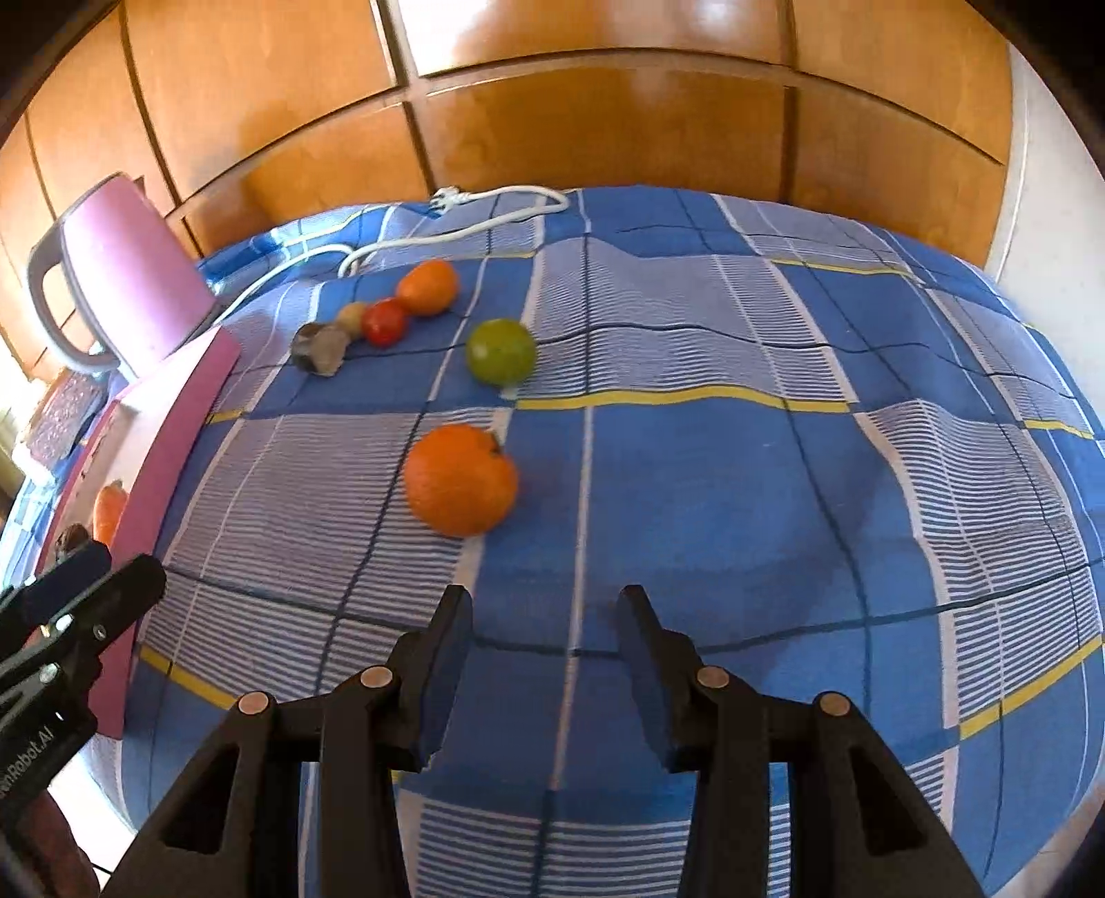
(1) Suppose a robot must pull the blue checked cloth at (792, 422), not push it, so it lines up with the image centre. Which side of the blue checked cloth at (792, 422) should the gripper hold, left or right?
Solution: left
(2) If the image were mistakenly rotated a full 360 degrees, which side of centre would the red fruit at (385, 319) land on, left or right?
Solution: left
(3) The red fruit at (385, 319) would fall on which page of a book spread, left or right, if the image is printed mirrored?
Solution: right
